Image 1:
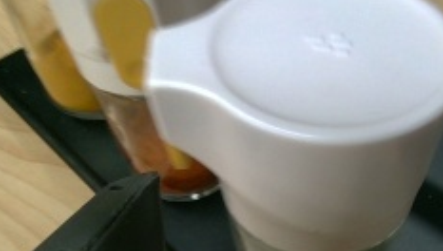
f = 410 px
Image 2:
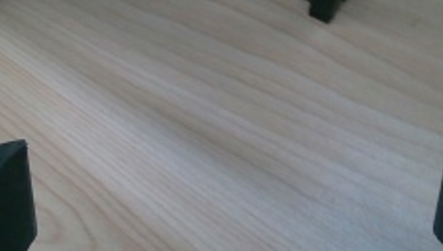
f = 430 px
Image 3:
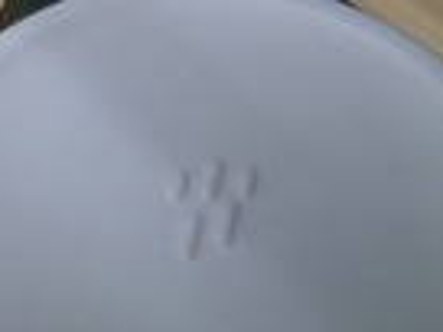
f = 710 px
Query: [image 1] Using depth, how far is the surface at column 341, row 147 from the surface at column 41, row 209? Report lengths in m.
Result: Close to 0.22 m.
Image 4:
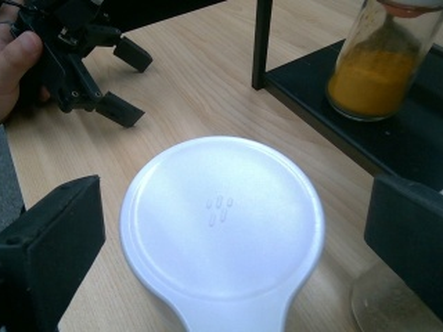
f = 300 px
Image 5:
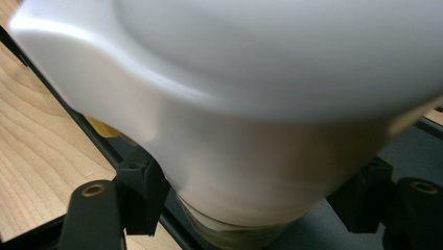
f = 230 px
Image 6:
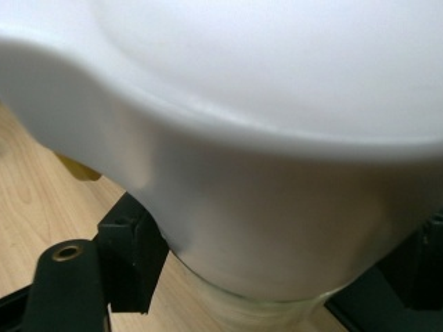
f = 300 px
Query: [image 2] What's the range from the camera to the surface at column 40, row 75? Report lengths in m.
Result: About 0.17 m from the camera.
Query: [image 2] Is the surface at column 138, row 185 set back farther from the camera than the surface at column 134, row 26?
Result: no
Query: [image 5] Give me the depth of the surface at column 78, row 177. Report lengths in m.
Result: 0.18 m, roughly.
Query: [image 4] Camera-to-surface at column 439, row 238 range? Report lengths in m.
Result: It's roughly 0.07 m from the lens.
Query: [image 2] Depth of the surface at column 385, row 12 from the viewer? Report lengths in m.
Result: I'd say 0.19 m.
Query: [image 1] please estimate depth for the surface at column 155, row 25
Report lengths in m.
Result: Somewhere near 0.13 m.
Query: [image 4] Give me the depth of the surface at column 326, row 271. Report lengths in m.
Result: The surface at column 326, row 271 sits about 0.21 m away.
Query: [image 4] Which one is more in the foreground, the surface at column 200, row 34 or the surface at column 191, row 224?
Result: the surface at column 191, row 224
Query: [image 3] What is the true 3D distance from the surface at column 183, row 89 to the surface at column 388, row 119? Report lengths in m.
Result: 0.02 m or so.
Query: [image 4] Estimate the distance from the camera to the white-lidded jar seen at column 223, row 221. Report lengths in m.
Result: Depth: 0.09 m.
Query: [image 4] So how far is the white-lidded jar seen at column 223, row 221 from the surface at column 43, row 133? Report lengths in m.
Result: The distance is about 0.27 m.
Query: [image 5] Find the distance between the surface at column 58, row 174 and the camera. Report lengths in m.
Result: 0.18 m from the camera.
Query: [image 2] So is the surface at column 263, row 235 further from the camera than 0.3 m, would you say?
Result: no
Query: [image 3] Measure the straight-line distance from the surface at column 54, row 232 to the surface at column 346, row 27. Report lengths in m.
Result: I'd say 0.03 m.
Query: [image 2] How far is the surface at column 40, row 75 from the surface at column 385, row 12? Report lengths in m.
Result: That's roughly 0.15 m.
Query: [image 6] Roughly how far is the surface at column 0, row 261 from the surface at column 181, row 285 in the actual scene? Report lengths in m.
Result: 0.15 m or so.
